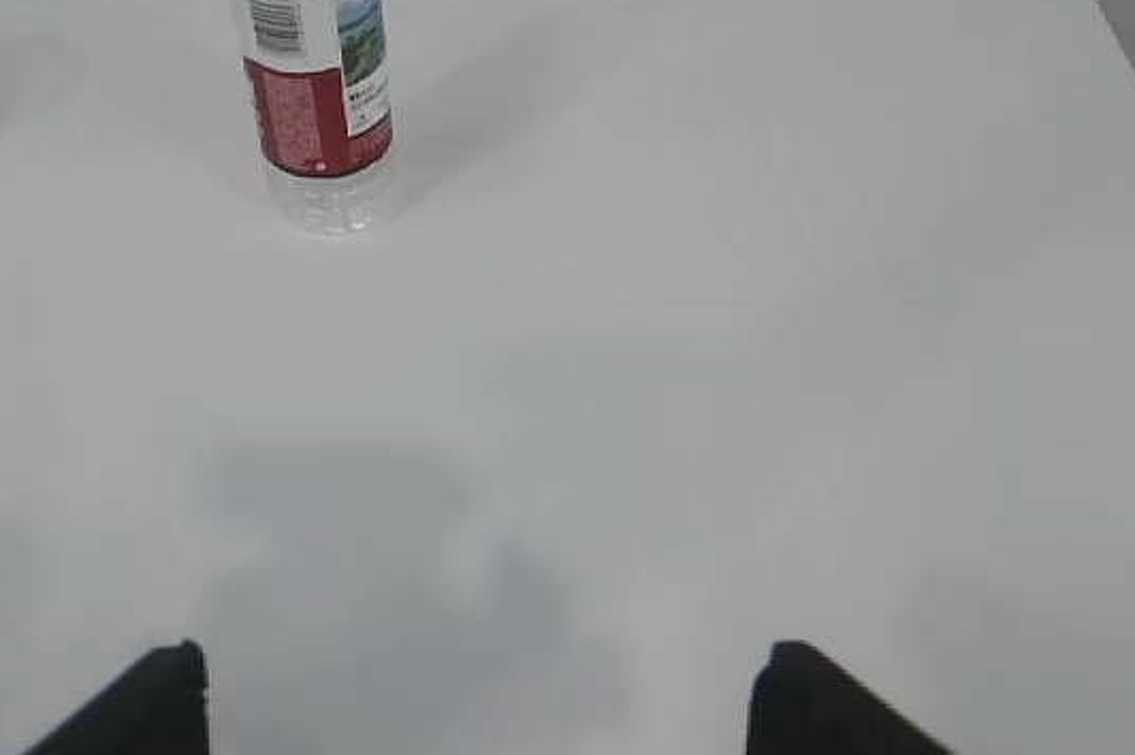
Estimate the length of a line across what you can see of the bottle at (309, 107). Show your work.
Physical size ≈ 5.8 cm
Opposite edges: (256, 112), (388, 102)
Apparent size = √((388 - 256)² + (112 - 102)²) = 132 px
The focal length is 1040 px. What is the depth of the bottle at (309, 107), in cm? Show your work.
Distance from the camera = focal length · physical size / apparent size = 1040 · 5.8 / 132 = 45.7 cm
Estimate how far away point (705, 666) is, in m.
0.365
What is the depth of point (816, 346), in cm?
46.0
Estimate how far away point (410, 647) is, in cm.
37.0
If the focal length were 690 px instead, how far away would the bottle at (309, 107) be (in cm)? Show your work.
Distance from the camera = focal length · physical size / apparent size = 690 · 5.8 / 132 = 30.3 cm
